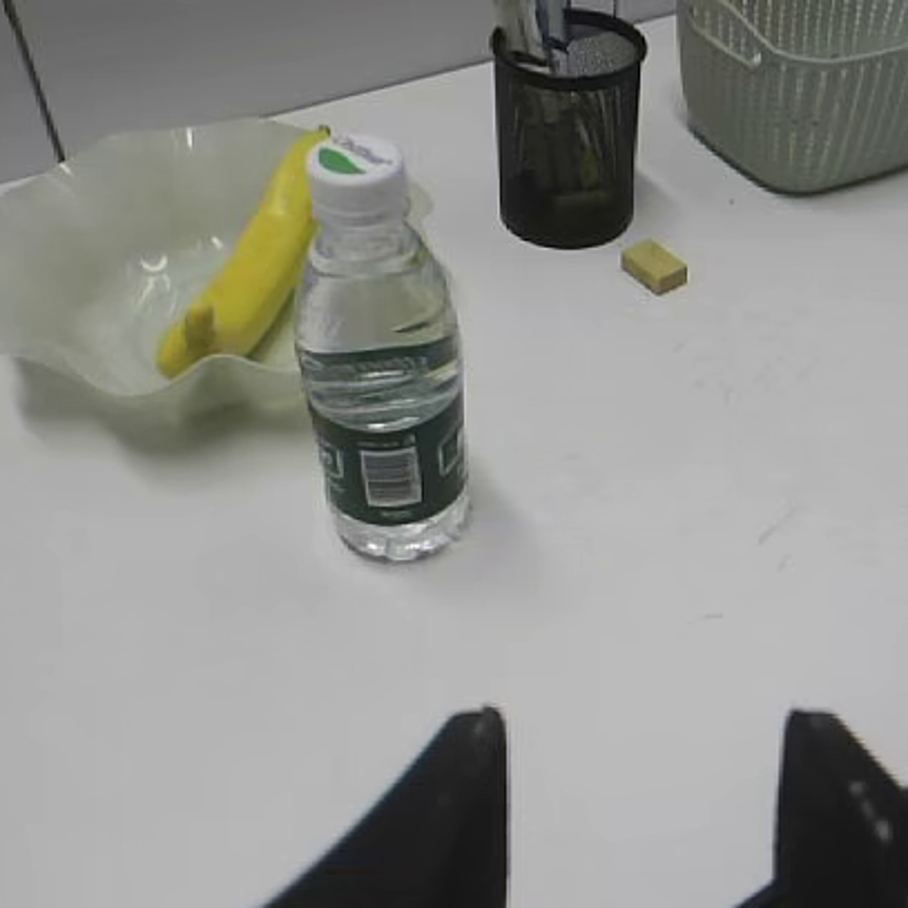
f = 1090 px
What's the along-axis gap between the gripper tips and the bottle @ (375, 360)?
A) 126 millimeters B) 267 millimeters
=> B)
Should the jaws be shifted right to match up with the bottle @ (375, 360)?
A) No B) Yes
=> A)
